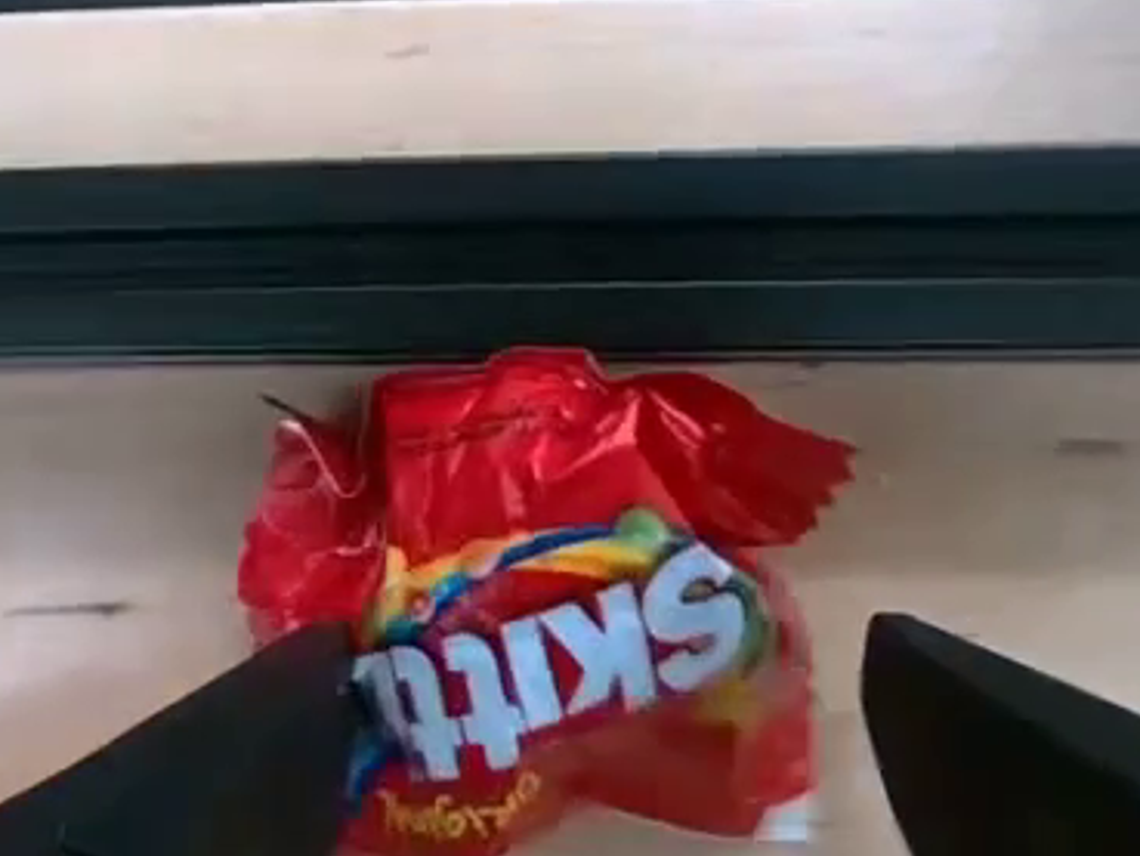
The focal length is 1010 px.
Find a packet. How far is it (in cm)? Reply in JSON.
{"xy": [526, 514], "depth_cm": 10.3}
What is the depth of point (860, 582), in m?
0.121
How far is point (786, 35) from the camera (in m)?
0.117
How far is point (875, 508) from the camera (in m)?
0.120
